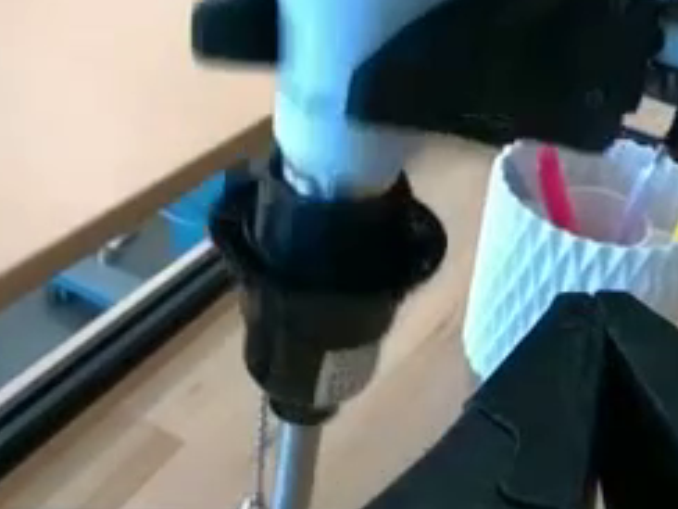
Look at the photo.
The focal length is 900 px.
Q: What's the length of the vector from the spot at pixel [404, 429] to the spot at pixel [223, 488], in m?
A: 0.093 m
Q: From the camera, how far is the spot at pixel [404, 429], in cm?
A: 47.8 cm
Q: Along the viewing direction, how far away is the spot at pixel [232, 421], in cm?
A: 48.2 cm
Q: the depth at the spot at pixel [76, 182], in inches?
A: 26.7 in
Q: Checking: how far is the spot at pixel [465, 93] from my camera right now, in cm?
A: 18.3 cm
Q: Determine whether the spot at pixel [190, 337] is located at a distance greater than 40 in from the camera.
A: No
